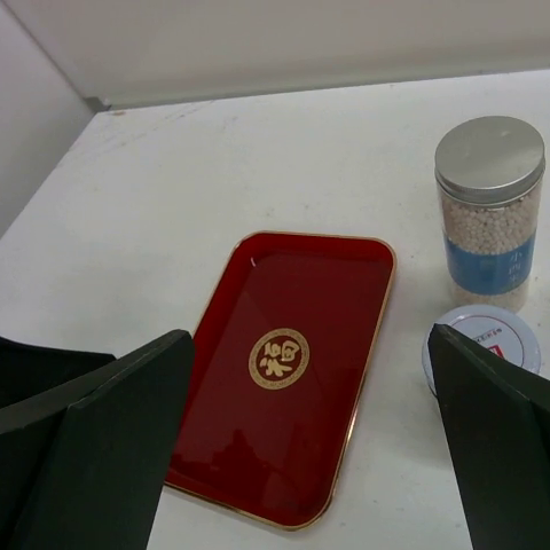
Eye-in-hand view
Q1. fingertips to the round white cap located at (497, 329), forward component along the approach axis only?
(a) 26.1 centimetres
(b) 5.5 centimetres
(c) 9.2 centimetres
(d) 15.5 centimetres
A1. b

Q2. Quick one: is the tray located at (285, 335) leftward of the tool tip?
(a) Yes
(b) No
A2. a

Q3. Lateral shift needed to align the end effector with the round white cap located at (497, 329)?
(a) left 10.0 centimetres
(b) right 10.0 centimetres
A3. b

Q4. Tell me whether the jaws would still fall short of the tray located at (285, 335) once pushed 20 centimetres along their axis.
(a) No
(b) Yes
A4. a

